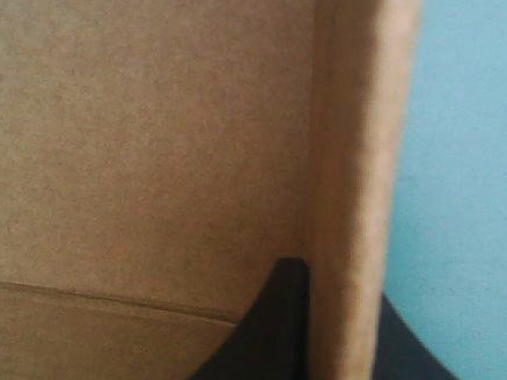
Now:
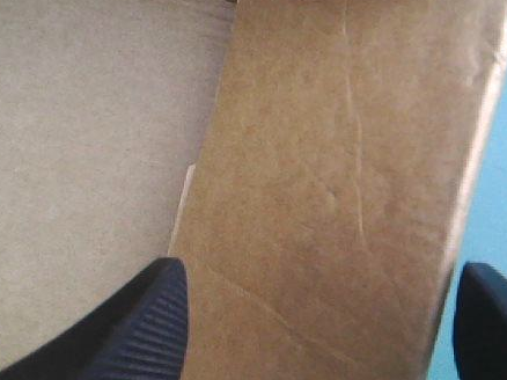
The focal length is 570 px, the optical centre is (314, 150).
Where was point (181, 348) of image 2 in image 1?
on the gripper
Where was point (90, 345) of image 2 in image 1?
on the gripper
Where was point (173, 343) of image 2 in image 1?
on the gripper
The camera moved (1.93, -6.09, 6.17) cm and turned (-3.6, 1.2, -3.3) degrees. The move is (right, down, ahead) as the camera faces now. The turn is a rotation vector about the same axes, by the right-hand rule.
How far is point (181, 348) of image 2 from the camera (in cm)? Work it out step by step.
Same point in image 1: it moves with the camera, so can't triangulate
Depth ≈ 11.7 cm
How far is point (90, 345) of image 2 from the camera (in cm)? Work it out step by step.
Same point in image 1: it moves with the camera, so can't triangulate
Depth ≈ 8.4 cm
